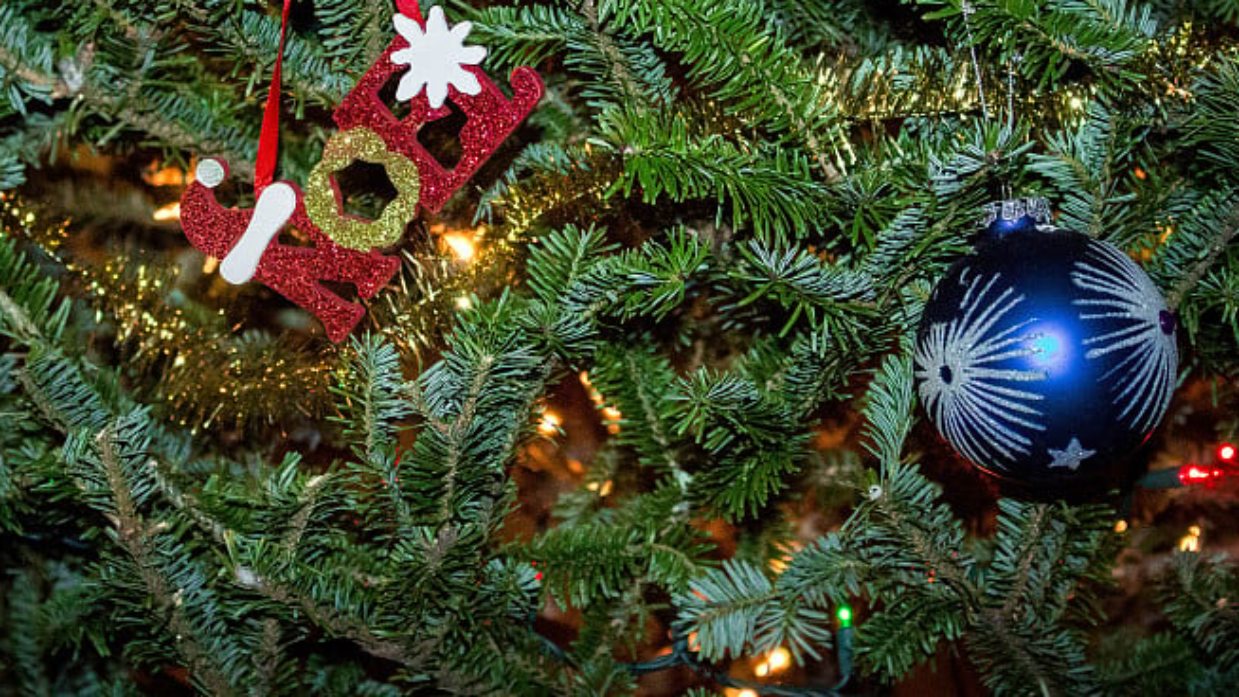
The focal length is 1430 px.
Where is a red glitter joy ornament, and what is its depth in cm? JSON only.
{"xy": [359, 142], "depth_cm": 39.7}
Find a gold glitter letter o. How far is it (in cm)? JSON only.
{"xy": [332, 203], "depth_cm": 40.2}
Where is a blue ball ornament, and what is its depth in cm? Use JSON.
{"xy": [1044, 355], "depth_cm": 33.7}
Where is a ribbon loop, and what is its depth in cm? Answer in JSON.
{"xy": [283, 17], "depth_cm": 39.8}
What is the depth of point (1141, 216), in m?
0.398
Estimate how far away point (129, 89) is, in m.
0.419
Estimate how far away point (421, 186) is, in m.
0.396
